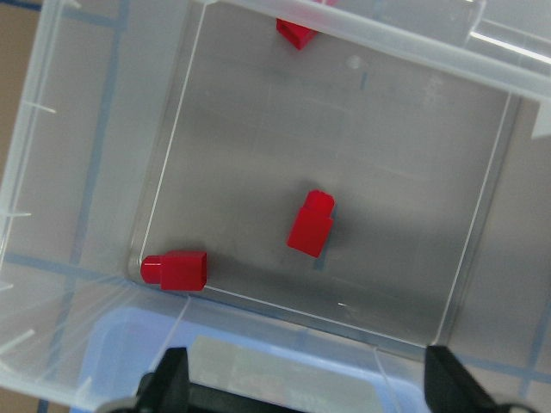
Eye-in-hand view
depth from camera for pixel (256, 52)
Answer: 0.377 m
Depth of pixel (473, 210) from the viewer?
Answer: 0.388 m
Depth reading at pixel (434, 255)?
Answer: 0.390 m
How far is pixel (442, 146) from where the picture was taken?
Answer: 0.384 m
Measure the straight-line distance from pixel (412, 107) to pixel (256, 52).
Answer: 0.158 m
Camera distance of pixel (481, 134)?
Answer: 0.384 m
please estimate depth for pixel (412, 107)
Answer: 0.382 m
